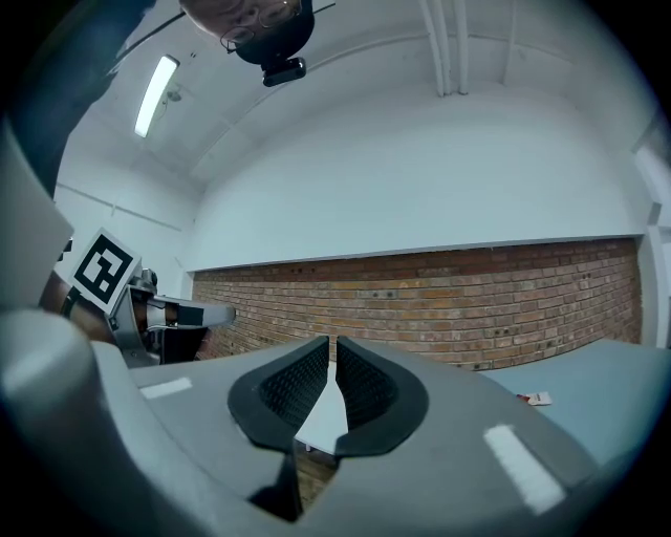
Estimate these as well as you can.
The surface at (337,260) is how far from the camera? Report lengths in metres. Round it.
1.05 m or so.
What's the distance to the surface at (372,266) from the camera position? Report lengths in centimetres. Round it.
The depth is 94 cm.
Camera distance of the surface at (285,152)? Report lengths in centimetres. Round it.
Its depth is about 139 cm.
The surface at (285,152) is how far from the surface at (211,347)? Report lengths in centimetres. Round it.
Close to 250 cm.
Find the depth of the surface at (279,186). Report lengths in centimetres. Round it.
Its depth is about 129 cm.
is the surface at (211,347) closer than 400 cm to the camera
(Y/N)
Y
